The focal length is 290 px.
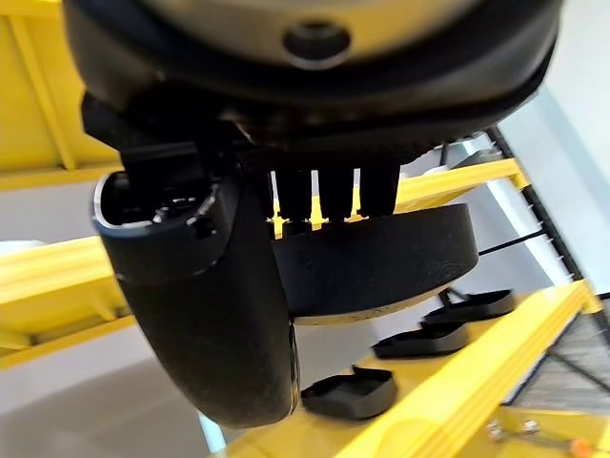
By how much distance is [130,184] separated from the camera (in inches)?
2.37

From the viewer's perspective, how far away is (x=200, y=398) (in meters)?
0.081

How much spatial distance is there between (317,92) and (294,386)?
0.292 ft

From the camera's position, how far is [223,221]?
6.1 cm

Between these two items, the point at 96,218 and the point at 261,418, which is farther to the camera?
the point at 261,418

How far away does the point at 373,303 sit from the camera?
0.095 m

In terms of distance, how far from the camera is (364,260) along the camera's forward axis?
94 millimetres

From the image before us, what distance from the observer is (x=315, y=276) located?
0.306 feet

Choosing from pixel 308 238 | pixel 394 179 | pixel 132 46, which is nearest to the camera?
pixel 132 46

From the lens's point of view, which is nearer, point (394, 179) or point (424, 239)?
point (424, 239)

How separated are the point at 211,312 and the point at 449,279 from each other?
79 mm

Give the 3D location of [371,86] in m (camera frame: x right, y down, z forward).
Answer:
(0.011, -0.026, 0.047)

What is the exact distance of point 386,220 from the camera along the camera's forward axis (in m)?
0.094

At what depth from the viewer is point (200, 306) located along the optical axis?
2.58 inches

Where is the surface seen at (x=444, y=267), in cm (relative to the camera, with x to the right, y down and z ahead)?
(4.8, 0.9, 9.8)

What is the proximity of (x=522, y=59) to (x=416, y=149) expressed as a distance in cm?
2.5

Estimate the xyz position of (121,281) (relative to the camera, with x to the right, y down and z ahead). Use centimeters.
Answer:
(-4.0, 0.9, 6.3)

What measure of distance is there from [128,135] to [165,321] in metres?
0.042

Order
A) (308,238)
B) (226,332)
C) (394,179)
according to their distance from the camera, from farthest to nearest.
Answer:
1. (394,179)
2. (308,238)
3. (226,332)

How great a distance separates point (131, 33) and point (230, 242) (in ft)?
0.127

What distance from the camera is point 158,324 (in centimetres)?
6.8

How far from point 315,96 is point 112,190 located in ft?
0.153

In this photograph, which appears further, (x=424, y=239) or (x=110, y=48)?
(x=424, y=239)
